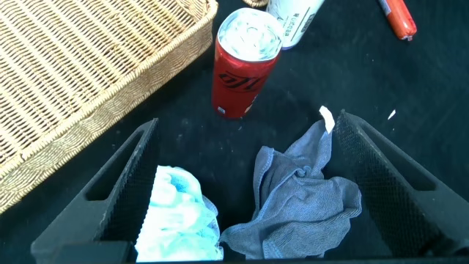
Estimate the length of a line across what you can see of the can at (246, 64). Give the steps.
Actual size ≈ 4.9 cm
Opposite edges: (215, 57), (270, 71)
Apparent size = sqrt((270 - 215)^2 + (71 - 57)^2) = 57 px
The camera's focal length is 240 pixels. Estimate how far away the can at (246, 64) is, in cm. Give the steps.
Distance from the camera = focal length * actual size / apparent size = 240 * 4.9 / 57 = 20.6 cm
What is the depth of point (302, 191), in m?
0.264
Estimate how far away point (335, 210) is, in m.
0.259
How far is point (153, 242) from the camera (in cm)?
18.6
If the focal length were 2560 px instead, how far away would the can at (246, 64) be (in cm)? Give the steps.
Distance from the camera = focal length * actual size / apparent size = 2560 * 4.9 / 57 = 220.1 cm
